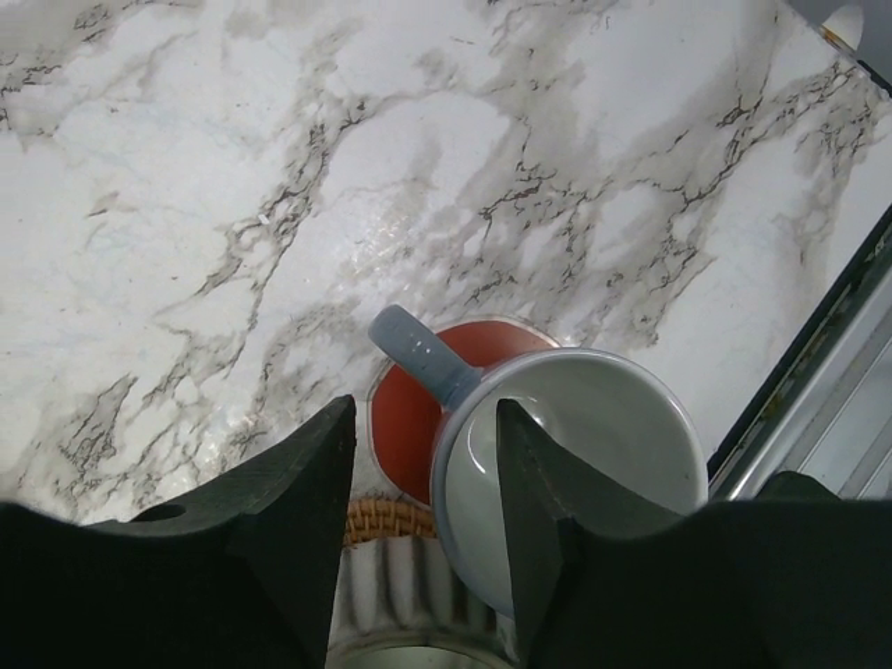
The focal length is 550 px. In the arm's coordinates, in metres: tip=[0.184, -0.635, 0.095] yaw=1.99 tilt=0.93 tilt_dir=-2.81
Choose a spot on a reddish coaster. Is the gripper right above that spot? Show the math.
Reddish coaster: at (407, 414)
Going straight down, the gripper lands at: (414, 398)
Offset right in the image ≈ -0.003 m
Offset up in the image ≈ -0.007 m
Image right, in the arm's axes = (cos(yaw), sin(yaw)) = (cos(1.99), sin(1.99)) = (-0.407, 0.913)
Image up, in the arm's axes = (-sin(yaw), cos(yaw)) = (-0.913, -0.407)
Move = offset right × image right + offset up × image up = -0.003 × (-0.407, 0.913) + (-0.007) × (-0.913, -0.407) = (0.008, 0.000) m
Target = tip + move = (0.184, -0.635) + (0.008, 0.000) = (0.192, -0.635) m
Distance to move = √(0.008² + 0.000²) = 0.008 m
Lined up (within 0.02 m)? 0.008 < 0.02, so yes
